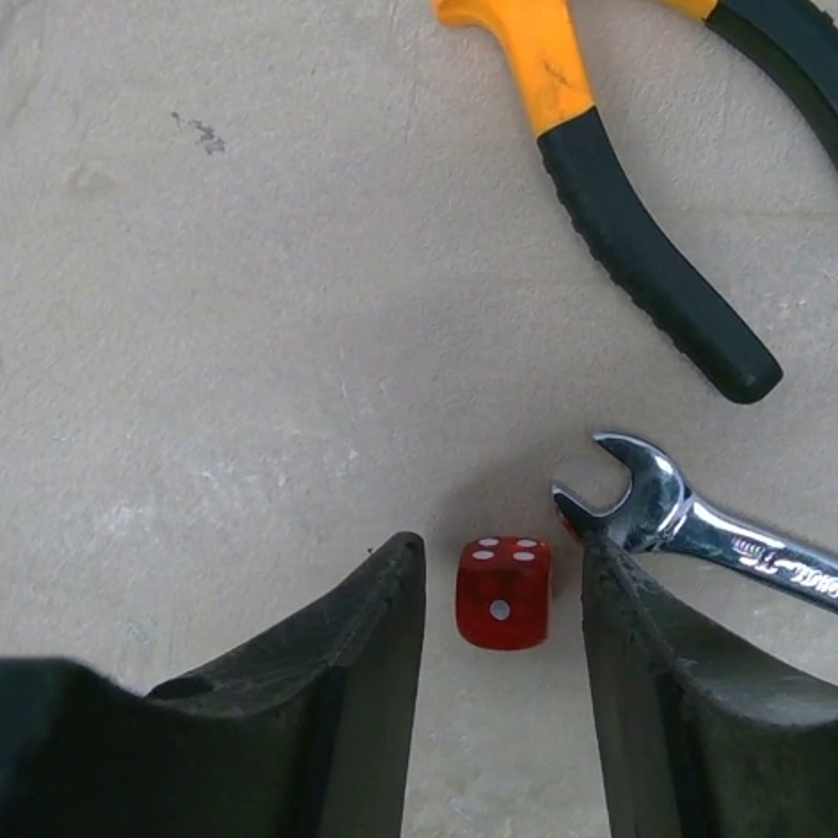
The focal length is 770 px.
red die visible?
yes

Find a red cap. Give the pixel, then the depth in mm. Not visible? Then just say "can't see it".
can't see it

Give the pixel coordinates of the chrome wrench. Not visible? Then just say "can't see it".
810,577

